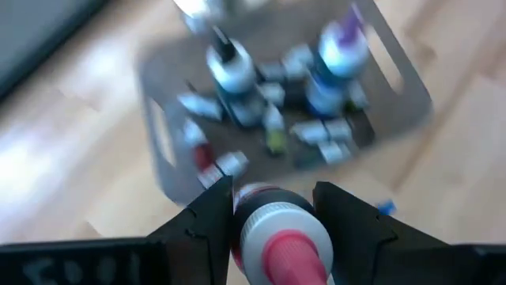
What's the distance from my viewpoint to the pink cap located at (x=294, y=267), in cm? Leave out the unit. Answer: 5.9
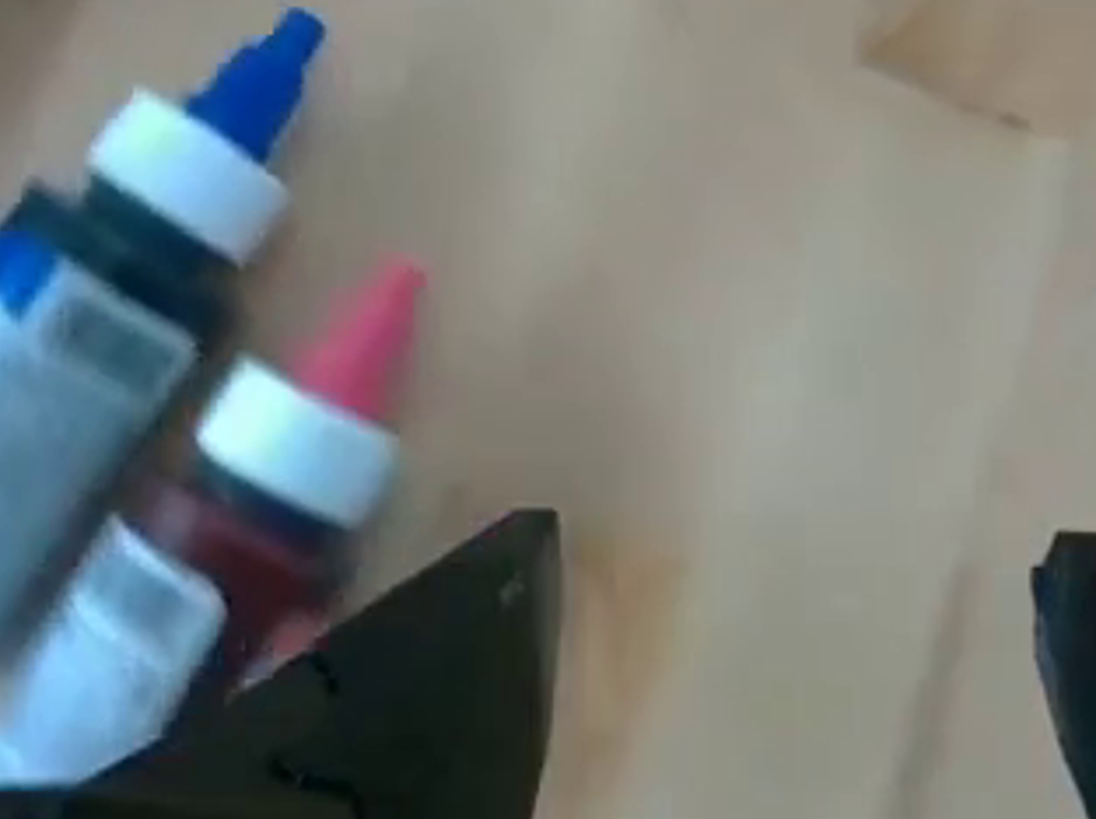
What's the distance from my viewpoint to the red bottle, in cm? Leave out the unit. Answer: 15.5
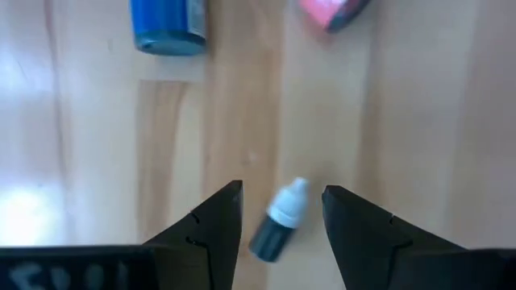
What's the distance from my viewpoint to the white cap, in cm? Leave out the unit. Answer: 13.9
